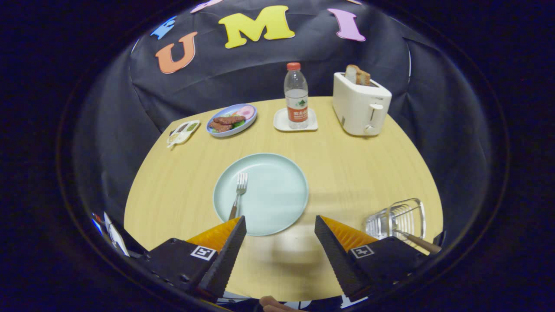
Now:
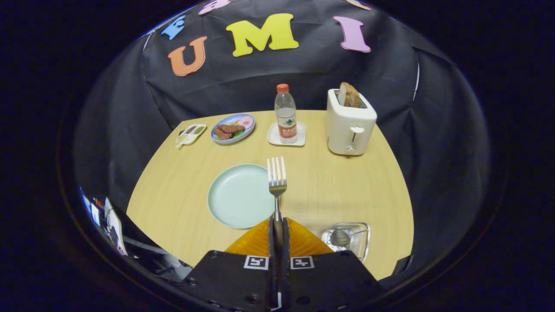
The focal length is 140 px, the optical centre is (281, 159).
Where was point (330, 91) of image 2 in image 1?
[336, 74]
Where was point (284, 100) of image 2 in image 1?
[295, 80]
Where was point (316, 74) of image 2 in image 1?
[314, 62]
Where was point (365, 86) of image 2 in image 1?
hidden
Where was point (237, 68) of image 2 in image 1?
[230, 60]
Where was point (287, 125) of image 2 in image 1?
[299, 107]
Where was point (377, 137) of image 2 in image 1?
[385, 119]
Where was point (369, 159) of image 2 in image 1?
[385, 139]
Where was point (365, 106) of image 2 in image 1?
[376, 86]
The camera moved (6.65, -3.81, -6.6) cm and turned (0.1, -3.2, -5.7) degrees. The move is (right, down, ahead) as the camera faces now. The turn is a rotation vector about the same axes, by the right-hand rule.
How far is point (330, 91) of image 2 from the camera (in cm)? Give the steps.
Same point in image 1: (336, 74)
Lens distortion: too large to triangulate
Estimated depth ≈ 42.4 cm
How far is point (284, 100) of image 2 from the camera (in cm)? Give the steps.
Same point in image 1: (295, 80)
Lens distortion: too large to triangulate
Estimated depth ≈ 35.4 cm
